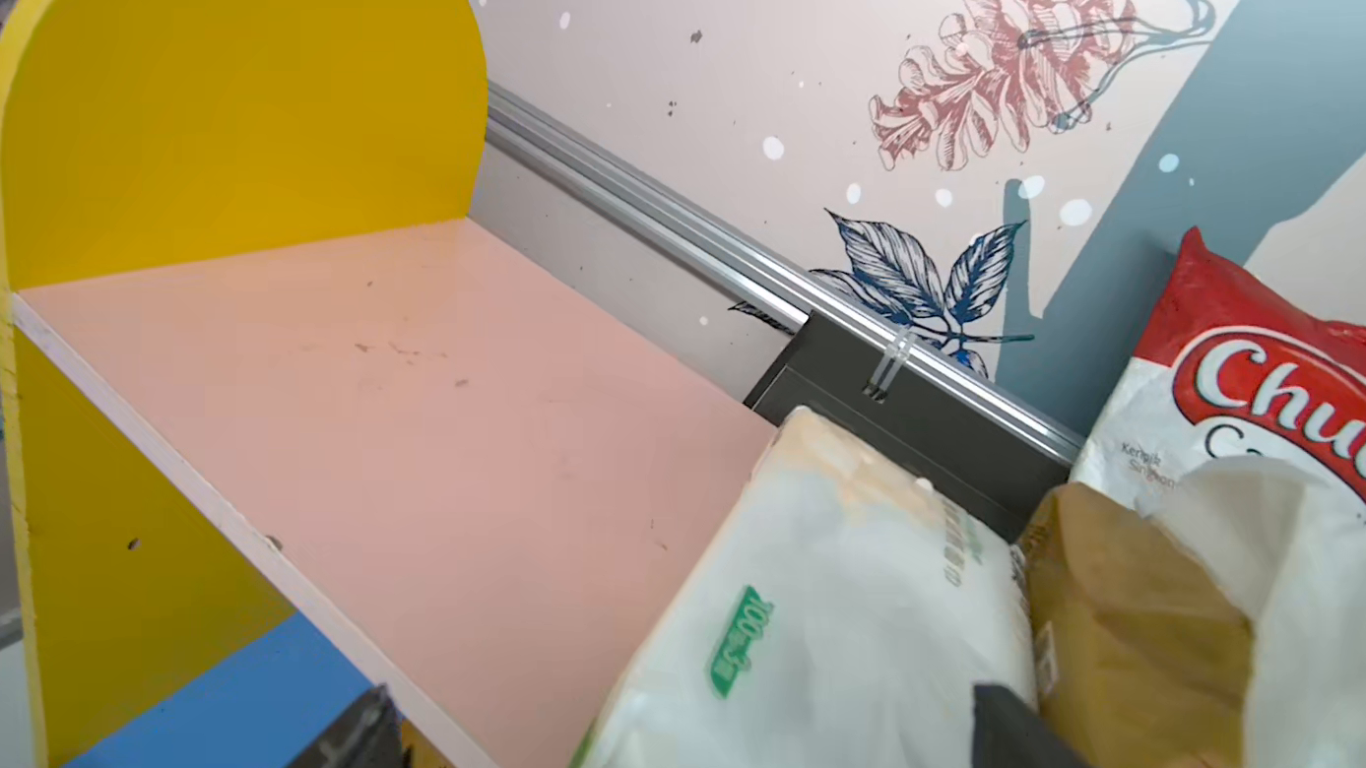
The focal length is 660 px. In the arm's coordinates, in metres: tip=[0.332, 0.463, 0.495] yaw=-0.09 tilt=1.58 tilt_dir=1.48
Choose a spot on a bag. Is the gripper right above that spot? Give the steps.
Bag: at (1319, 420)
Spot straight below the gripper: below the picture
Gap right in the picture ~ 0.344 m
Gap up in the picture ~ 0.231 m
Picture right, in the arm's axes = (cos(yaw), sin(yaw)) = (cos(-0.09), sin(-0.09)) = (0.996, -0.090)
Picture up, in the arm's axes = (-sin(yaw), cos(yaw)) = (0.090, 0.996)
Move = gap right * picture right + gap up * picture up = 0.344 * (0.996, -0.090) + 0.231 * (0.090, 0.996) = (0.363, 0.199) m
Target = tip + move = (0.332, 0.463) + (0.363, 0.199) = (0.695, 0.662) m
Distance to move = sqrt(0.363**2 + 0.199**2) = 0.414 m
Lined up (within 0.02 m)? 0.414 >= 0.02, so no
